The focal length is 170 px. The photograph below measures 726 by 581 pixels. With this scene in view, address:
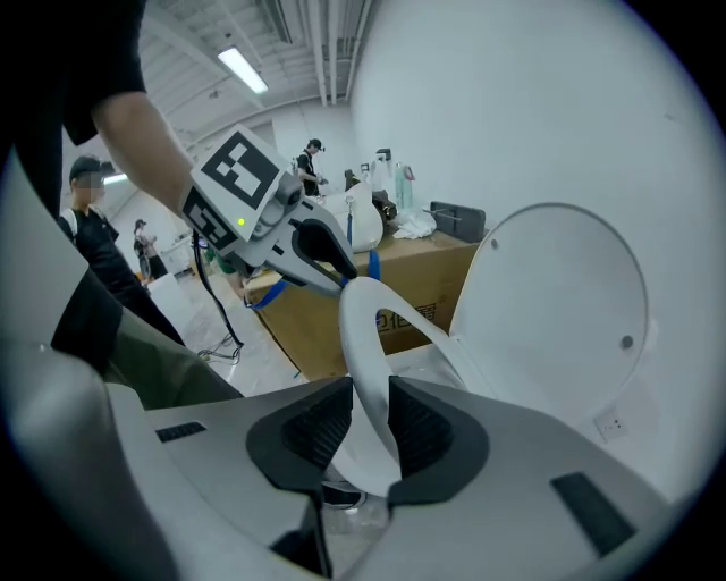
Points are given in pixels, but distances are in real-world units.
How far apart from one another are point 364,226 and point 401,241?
15.2cm

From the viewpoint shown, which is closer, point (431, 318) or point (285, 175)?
point (285, 175)

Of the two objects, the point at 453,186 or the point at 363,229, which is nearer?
the point at 363,229

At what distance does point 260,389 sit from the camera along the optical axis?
2.813 feet

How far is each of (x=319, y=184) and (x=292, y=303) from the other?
324.7cm

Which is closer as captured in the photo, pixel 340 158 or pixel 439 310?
pixel 439 310

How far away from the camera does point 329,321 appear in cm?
55.6

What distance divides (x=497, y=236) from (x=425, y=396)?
357 millimetres

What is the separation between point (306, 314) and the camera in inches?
20.70

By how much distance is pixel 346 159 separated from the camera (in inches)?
115.31

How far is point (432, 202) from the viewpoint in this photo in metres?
0.68

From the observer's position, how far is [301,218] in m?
0.18

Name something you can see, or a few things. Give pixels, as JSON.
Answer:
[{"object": "strip light", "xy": [245, 70]}]

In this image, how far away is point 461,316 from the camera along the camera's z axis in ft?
1.46

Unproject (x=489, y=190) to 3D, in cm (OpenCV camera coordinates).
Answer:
(45.0, -37.0, 49.2)

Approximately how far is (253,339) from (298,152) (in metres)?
3.72

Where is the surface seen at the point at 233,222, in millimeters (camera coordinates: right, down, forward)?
(-99, -51, 104)

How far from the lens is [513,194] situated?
0.40 metres
